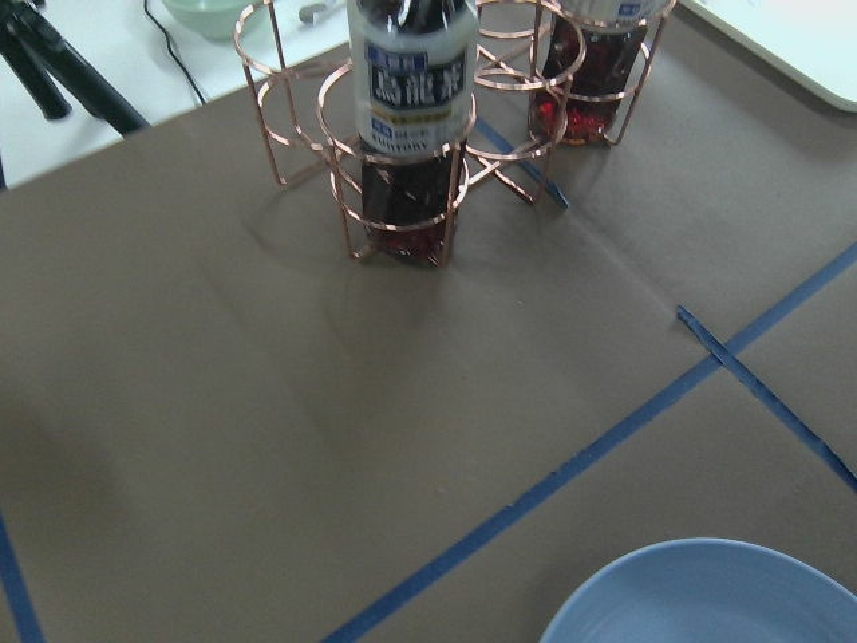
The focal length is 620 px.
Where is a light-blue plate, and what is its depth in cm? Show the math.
Location: (694, 590)
Edges: (577, 590), (846, 590)
Size in pixels = 846 - 577 = 269 px
Physical size ≈ 13.8 cm
Depth = focal length · physical size / size in pixels = 620 · 13.8 / 269 = 31.8 cm
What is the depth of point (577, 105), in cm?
47.5
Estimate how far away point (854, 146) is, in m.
0.499
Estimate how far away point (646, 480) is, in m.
0.378
